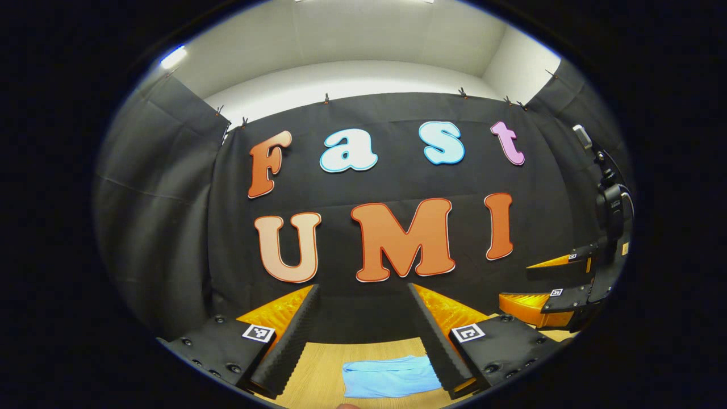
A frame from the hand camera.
depth from camera for the surface at <357, 241>
No need to be exact.
Answer: 0.66 meters from the camera.
Report the depth value at the surface at <270, 191>. No need to be exact.
Answer: Around 0.80 meters.
How far does the surface at <359, 214> lie from the point of view of this shot? No need to be exact.
Answer: Estimated at 0.68 meters.
Between the surface at <357, 241> and the surface at <270, 191>, what's the distance? No need to be exact.
Answer: 0.51 meters
The surface at <227, 240> is how far from the camera? No need to be exact.
Answer: Roughly 0.76 meters from the viewpoint.
What's the spatial distance between the surface at <423, 272> and the surface at <359, 214>? No need to be exact.
Answer: Approximately 0.35 meters.
